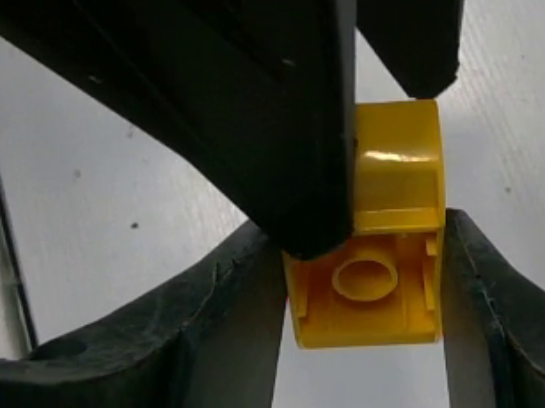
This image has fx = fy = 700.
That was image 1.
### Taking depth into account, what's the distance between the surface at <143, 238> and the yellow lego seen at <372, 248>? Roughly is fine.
299 mm

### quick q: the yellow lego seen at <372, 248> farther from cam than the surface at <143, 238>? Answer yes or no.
No

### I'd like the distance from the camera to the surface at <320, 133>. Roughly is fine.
106 mm

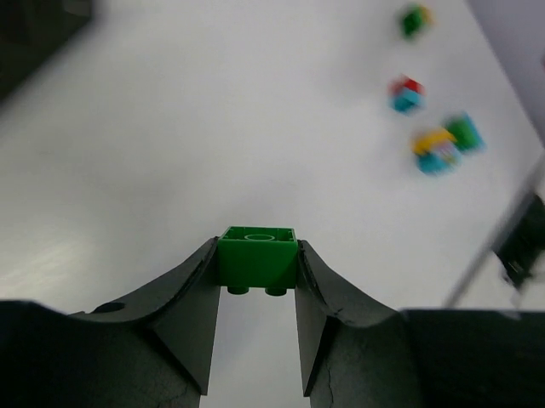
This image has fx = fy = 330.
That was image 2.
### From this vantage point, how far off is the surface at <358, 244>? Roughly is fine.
434 mm

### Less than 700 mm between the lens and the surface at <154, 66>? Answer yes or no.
Yes

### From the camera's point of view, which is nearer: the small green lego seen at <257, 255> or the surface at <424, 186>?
The small green lego seen at <257, 255>

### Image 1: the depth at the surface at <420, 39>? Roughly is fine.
168 mm

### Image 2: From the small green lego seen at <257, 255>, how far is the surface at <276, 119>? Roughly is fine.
307 mm

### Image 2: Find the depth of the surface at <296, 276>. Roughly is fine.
134 mm

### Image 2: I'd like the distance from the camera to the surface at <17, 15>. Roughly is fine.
222 mm

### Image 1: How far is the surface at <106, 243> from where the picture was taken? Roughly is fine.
427 mm

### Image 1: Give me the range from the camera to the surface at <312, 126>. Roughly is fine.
105 mm

